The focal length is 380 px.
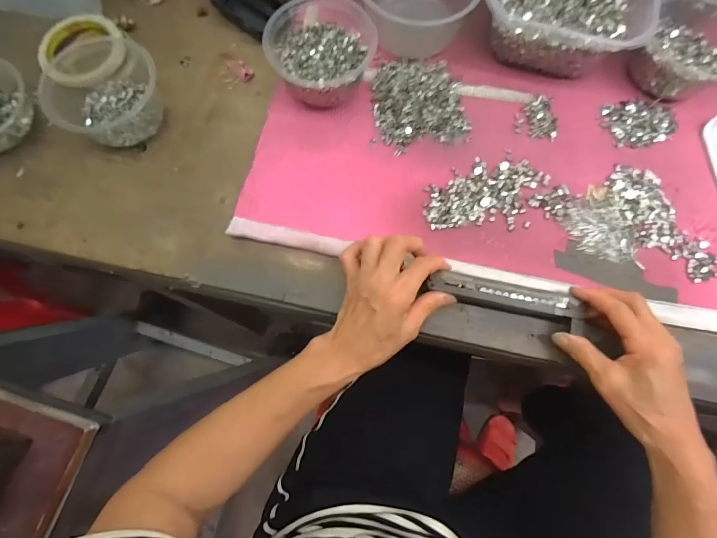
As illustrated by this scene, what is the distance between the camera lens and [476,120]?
43.8 cm

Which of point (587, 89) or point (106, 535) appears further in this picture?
point (587, 89)

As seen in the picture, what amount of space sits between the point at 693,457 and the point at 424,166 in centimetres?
34.1

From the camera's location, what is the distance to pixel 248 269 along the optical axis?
0.397 meters

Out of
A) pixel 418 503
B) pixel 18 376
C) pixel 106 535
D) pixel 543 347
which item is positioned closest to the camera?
pixel 106 535

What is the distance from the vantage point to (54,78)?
42.8 cm

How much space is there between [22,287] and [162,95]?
2.598 ft

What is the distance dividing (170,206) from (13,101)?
0.694 feet

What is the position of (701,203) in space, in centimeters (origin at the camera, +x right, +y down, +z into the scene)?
(37.0, -7.1, 41.3)

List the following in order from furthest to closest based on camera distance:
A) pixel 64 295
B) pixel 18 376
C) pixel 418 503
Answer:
pixel 64 295, pixel 18 376, pixel 418 503

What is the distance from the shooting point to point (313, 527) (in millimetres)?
403

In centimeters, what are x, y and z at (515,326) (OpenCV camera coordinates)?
(15.9, 5.8, 38.7)

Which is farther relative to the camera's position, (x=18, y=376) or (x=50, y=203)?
(x=18, y=376)

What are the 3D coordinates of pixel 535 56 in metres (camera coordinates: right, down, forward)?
(0.199, -0.240, 0.431)

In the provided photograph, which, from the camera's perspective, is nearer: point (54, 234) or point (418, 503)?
point (54, 234)

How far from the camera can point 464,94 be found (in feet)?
1.469

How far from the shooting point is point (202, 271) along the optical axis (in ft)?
1.306

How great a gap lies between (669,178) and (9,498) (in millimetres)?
753

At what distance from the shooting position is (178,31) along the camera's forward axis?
0.489m

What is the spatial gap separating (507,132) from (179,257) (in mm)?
385

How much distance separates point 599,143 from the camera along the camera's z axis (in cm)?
43.2

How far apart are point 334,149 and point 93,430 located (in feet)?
1.306

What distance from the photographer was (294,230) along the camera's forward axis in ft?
1.318
